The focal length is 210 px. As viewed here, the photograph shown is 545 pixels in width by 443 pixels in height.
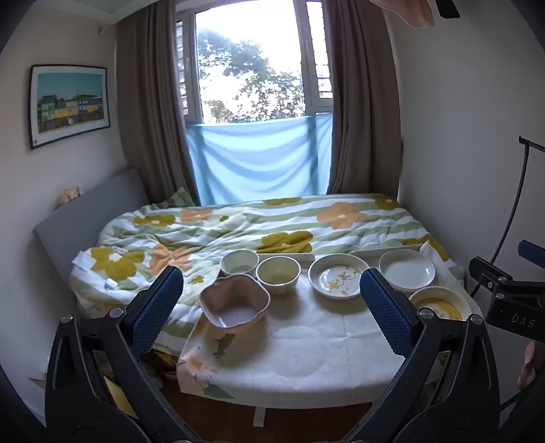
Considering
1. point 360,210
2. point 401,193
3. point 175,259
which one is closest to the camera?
point 175,259

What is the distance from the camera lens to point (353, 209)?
1300mm

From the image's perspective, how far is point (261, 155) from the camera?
159.7cm

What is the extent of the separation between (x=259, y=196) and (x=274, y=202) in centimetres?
24.9

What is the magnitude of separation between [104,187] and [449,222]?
212.9cm

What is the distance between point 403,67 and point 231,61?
132.7 cm

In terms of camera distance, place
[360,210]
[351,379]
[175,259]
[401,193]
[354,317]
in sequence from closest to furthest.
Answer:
[351,379]
[354,317]
[175,259]
[360,210]
[401,193]

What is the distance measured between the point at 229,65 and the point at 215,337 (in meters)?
1.75

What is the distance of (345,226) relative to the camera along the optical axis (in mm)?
1157

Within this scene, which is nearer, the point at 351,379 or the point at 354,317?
the point at 351,379

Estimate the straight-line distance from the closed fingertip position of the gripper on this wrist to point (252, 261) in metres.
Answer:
0.52

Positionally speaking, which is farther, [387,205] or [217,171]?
[217,171]

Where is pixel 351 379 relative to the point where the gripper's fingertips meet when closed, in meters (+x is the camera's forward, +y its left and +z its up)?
(0.156, -0.155, -0.294)

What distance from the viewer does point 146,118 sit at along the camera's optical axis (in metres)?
1.32

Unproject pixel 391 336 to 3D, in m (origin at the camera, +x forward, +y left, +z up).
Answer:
(0.069, -0.053, -0.056)

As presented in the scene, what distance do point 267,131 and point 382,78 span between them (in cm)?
100.6

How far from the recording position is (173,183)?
1.57m

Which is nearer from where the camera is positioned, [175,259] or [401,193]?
[175,259]

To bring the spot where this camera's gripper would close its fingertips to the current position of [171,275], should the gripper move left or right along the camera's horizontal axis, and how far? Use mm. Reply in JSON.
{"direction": "left", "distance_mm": 49}

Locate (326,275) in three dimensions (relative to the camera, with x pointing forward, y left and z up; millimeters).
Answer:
(586, -161, -194)

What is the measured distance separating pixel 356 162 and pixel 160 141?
4.995ft

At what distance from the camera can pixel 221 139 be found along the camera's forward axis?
5.050 ft

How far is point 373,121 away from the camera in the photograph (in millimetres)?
1372

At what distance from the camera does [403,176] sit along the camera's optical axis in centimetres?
143.8

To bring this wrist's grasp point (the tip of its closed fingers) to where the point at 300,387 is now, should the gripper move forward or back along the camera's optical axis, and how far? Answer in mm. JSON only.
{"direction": "forward", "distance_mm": 159}

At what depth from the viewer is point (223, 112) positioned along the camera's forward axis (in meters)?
1.52

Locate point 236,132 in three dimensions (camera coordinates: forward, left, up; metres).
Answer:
(1.528, 0.279, 0.602)
